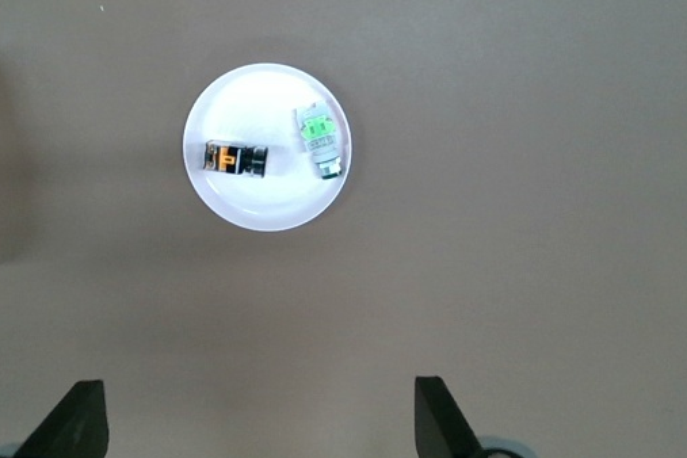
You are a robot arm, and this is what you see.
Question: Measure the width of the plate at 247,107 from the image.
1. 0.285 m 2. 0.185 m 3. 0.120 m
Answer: 2

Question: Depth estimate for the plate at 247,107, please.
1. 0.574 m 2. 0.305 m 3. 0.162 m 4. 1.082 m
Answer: 1

